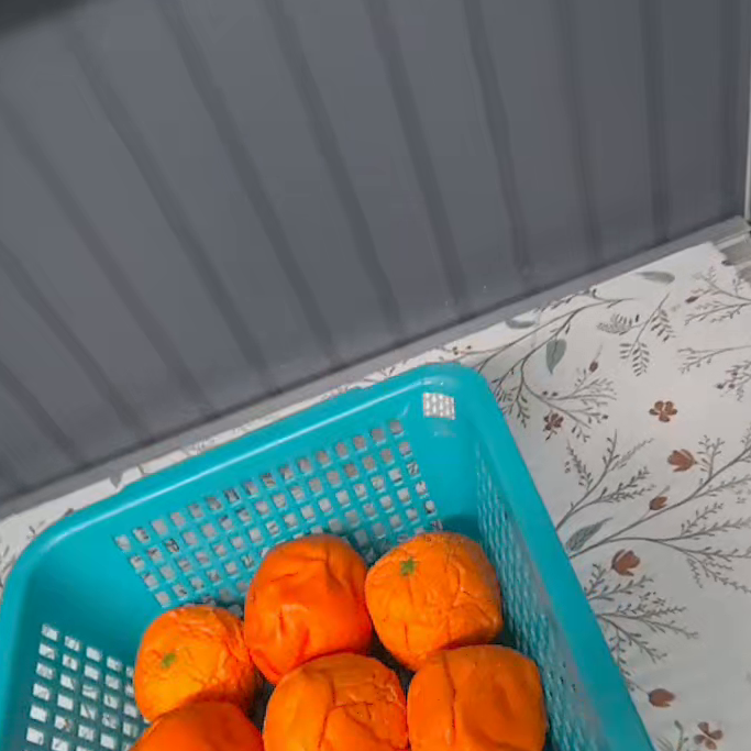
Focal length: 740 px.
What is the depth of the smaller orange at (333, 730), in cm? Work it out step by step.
Physical size ~ 6.4 cm
Edges: (265, 748), (405, 712)
Size in the image = sqrt((405 - 265)**2 + (748 - 712)**2) = 145 px
Depth = focal length * physical size / size in the image = 740 * 6.4 / 145 = 32.7 cm
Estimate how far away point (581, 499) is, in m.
0.46
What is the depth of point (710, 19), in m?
0.52
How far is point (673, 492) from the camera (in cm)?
44.0
